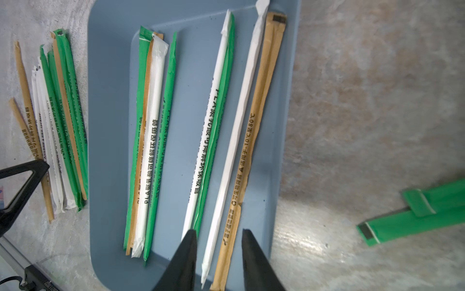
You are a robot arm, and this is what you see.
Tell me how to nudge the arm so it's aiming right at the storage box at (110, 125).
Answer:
Left: 125 millimetres and up: 26 millimetres.
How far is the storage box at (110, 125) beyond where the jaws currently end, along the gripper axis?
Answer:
About 106 millimetres.
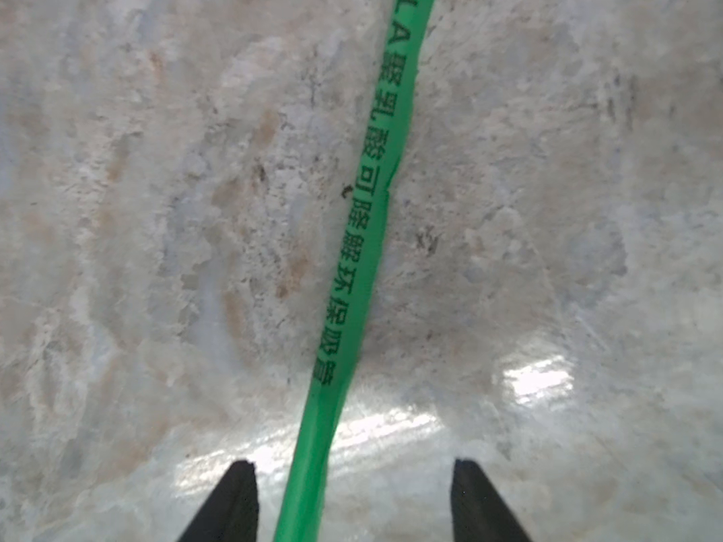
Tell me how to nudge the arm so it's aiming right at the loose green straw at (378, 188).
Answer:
Right: 3 millimetres and up: 48 millimetres.
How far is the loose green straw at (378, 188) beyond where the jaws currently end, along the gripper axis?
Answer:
About 37 millimetres.
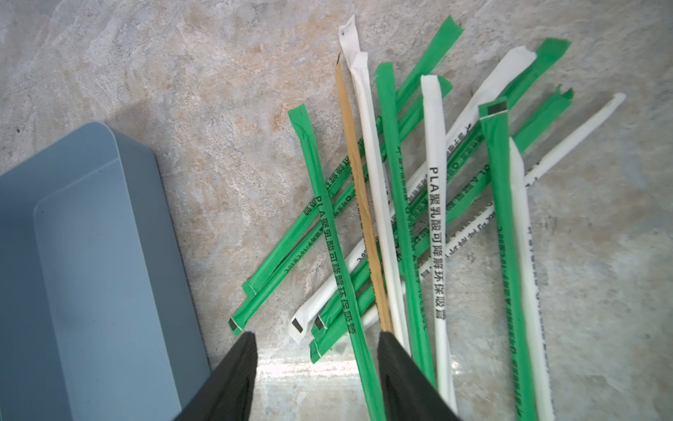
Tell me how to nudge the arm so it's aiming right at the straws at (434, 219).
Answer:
Right: 69 millimetres and up: 16 millimetres.
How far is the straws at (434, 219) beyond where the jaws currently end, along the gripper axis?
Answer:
About 69 millimetres.
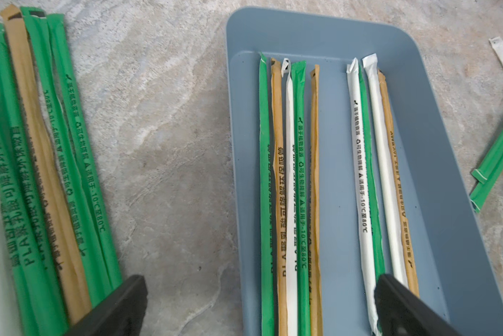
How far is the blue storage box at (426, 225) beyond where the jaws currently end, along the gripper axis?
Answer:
About 99 millimetres.
